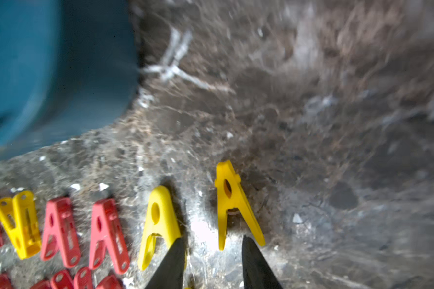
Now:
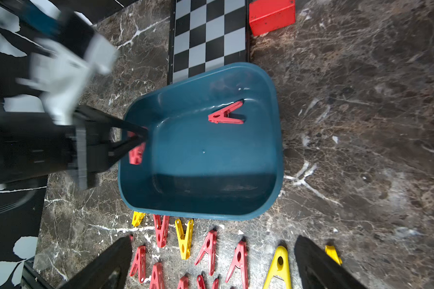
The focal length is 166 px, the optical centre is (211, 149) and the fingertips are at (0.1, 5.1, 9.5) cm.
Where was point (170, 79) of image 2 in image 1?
out of view
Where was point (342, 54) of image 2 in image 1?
out of view
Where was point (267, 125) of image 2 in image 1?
out of view
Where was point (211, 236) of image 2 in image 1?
[53, 207]
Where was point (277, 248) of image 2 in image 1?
[153, 192]
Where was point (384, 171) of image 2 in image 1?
[287, 12]
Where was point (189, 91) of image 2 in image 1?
out of view
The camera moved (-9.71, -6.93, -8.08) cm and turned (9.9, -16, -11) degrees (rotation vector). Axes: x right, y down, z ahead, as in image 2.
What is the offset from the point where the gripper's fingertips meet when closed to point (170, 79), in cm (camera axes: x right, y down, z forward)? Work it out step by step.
Match in image 1: out of view, so can't triangulate
Depth by eye ≈ 28.9 cm
Right of the camera ≈ -7.2 cm
Down from the camera ≈ -11.5 cm
From the fingertips = (right, down, depth) - fingertips = (-7.2, -11.5, 28.9) - (0.1, 5.1, 9.5) = (-7.3, -16.6, 19.4) cm
Between the fingers? no
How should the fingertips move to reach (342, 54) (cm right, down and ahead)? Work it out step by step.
Match in image 1: out of view, so can't triangulate
Depth by eye ≈ 20.2 cm
Right of the camera ≈ 16.0 cm
Down from the camera ≈ -10.9 cm
From the fingertips = (right, down, depth) - fingertips = (16.0, -10.9, 20.2) - (0.1, 5.1, 9.5) = (15.9, -16.0, 10.7) cm
Between the fingers? no
